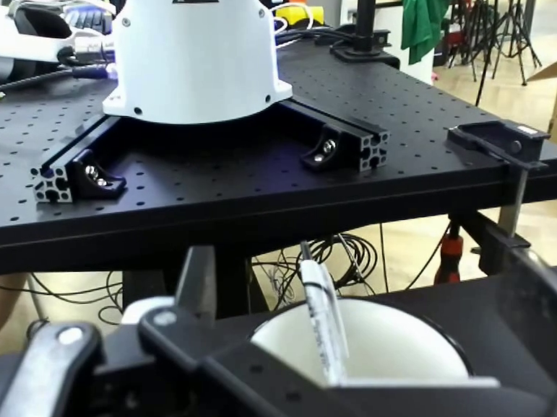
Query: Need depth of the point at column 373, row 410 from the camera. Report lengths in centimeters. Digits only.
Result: 8.7
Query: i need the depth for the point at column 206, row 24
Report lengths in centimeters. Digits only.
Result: 44.4
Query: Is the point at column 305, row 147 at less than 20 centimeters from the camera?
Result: nope
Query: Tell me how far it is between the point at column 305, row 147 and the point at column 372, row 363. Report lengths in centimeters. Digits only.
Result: 29.5
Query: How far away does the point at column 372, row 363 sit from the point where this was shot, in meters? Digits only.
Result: 0.224
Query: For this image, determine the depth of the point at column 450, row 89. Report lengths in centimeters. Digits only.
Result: 356.5
